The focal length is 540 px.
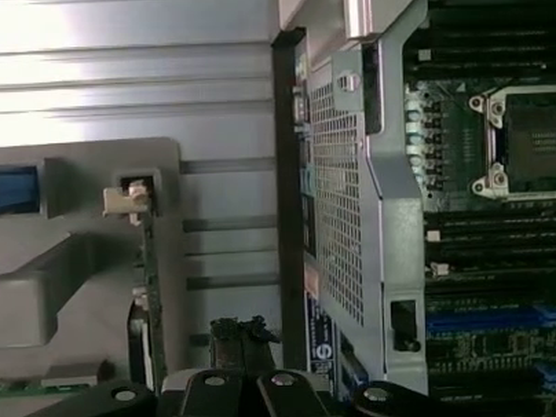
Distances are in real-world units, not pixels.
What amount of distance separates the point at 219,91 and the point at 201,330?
16.5 cm

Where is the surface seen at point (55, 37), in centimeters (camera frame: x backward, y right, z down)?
(-34.4, -15.0, -11.5)

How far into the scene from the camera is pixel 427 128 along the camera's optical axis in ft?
1.198

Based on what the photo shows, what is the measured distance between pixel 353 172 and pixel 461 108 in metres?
0.161

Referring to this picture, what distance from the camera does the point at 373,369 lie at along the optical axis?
23.0cm

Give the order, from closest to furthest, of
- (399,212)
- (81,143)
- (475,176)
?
1. (399,212)
2. (81,143)
3. (475,176)

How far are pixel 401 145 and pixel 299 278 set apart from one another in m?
0.162

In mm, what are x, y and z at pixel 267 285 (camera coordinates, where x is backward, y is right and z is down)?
(-381, -8, 53)

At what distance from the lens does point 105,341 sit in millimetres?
363

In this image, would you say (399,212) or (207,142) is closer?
(399,212)

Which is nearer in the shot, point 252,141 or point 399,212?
point 399,212

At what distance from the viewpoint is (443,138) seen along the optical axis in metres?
0.366

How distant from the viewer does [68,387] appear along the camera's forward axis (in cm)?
33.9

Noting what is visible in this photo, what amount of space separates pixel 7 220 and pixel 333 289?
217mm

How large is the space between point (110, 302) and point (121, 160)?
0.316 feet

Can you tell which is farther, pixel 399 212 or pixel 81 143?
pixel 81 143

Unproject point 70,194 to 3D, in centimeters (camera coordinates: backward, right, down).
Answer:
(-34.9, -13.8, -0.9)

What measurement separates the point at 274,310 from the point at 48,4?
259 mm

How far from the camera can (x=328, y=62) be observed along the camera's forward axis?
10.58 inches

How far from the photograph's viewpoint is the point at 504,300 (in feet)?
1.256

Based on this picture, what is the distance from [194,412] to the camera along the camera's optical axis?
9.5 cm

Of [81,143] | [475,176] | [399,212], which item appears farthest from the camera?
[475,176]

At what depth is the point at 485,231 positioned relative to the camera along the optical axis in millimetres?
376
